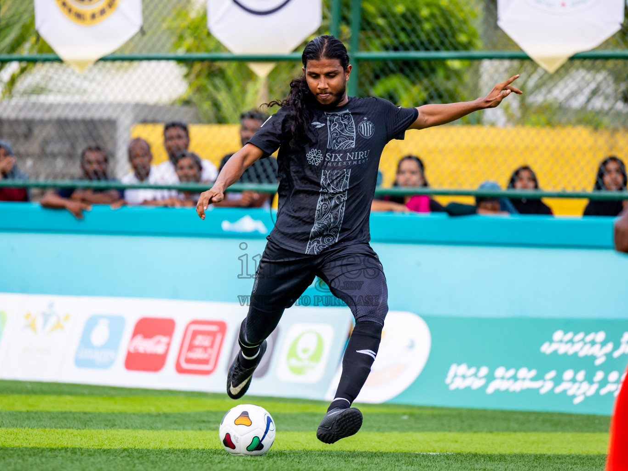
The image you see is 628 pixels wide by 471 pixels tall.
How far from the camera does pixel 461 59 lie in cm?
1410

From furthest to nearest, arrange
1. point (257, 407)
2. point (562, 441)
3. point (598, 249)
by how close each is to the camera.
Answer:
point (598, 249) > point (562, 441) > point (257, 407)

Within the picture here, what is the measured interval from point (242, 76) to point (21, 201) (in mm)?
13077

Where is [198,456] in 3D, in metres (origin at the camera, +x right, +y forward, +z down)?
(-0.58, 7.82, 1.11)

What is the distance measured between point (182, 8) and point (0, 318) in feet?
18.4

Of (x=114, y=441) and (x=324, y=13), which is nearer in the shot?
(x=114, y=441)

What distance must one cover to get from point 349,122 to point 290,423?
9.94ft

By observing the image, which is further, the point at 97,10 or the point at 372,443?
the point at 97,10

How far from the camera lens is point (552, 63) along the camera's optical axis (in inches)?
539

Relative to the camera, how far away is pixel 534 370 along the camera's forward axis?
42.1 feet

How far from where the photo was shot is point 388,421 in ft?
36.8

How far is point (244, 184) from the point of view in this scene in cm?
1522

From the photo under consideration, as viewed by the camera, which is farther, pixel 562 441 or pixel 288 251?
pixel 562 441

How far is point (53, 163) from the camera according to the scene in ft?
75.0

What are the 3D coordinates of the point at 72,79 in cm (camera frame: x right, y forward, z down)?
(-268, 1726, -173)

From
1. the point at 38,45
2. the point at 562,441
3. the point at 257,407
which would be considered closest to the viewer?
the point at 257,407

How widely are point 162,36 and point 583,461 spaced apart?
10530 millimetres

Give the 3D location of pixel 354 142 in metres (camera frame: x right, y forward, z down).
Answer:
(0.21, 8.34, -0.50)

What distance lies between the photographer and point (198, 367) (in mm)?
13434

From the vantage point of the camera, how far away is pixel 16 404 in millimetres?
11313

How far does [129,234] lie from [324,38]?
7.80 meters

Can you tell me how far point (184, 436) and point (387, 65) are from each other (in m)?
13.7

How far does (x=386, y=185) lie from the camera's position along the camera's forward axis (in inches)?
821
